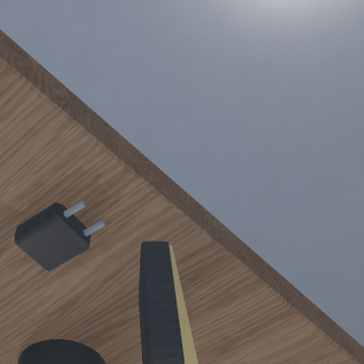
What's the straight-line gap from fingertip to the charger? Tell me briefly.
The charger sits 8.0in from the gripper's fingertips.
